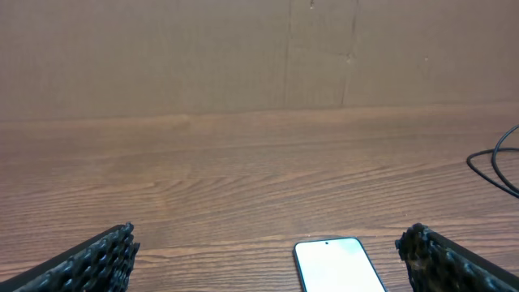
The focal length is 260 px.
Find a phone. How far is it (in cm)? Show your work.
Pixel: (336, 268)
Edges: (297, 264), (371, 264)
Apparent size = 371 - 297 = 74 px
True size ≈ 7.7 cm
Distance = focal length * true size / apparent size = 260 * 7.7 / 74 = 27.1 cm
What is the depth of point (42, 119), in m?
0.565
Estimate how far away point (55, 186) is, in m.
0.380
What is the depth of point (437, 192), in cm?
37.4
